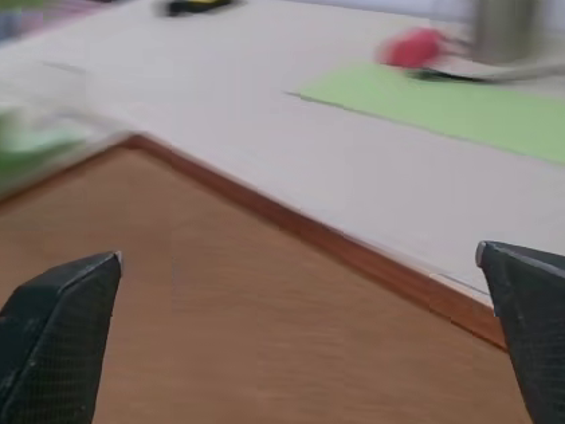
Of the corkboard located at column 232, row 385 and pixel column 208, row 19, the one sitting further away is pixel column 208, row 19.
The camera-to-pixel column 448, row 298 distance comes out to 25.7 cm.
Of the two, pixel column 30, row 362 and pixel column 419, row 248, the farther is pixel column 419, row 248.
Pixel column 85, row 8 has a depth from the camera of 80.6 cm.
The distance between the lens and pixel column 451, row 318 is 24.7 cm.
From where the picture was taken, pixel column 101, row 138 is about 44.2 cm away.
